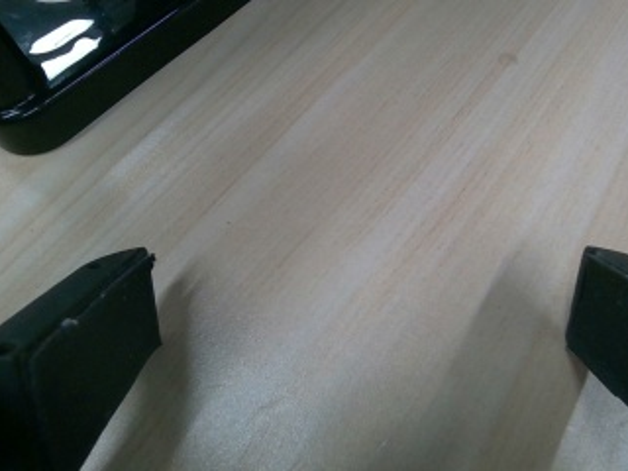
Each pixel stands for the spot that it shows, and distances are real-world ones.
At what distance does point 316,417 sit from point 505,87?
11.2 cm

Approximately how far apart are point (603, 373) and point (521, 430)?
0.070 ft

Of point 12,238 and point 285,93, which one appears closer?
point 12,238

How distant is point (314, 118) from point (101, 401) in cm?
9.1

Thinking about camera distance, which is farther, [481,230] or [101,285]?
[481,230]

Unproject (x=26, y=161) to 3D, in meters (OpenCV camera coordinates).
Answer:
(-0.079, -0.020, 0.118)

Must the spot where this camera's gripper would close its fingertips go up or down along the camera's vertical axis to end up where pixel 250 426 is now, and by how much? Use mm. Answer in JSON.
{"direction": "down", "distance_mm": 32}

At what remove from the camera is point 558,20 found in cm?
14.8

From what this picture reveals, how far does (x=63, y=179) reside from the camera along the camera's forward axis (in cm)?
11.5

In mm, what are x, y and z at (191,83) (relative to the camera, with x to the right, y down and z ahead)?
(-38, -47, 131)

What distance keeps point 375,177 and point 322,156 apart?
0.63 inches

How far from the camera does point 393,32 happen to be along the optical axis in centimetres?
14.3

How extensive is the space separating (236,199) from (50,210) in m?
0.048

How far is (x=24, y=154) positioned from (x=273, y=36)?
3.26 inches

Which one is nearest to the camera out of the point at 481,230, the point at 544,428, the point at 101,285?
the point at 101,285

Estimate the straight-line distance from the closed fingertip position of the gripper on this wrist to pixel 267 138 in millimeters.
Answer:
44

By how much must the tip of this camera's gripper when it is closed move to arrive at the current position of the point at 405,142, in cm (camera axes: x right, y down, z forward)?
(1.5, -3.4, 0.9)

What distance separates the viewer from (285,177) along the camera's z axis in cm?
11.6

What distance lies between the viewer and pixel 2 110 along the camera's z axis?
0.110m

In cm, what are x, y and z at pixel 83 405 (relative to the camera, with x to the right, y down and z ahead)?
(-3.3, 2.4, 6.1)

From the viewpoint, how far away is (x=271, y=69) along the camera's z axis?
13.4 centimetres

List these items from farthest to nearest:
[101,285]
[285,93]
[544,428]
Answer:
1. [285,93]
2. [544,428]
3. [101,285]

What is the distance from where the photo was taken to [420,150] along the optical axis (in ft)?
0.397

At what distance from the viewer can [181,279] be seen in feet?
0.338

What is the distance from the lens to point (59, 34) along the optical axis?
0.120 meters

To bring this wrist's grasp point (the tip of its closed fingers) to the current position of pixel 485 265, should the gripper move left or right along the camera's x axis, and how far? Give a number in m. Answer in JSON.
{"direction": "right", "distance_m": 0.031}
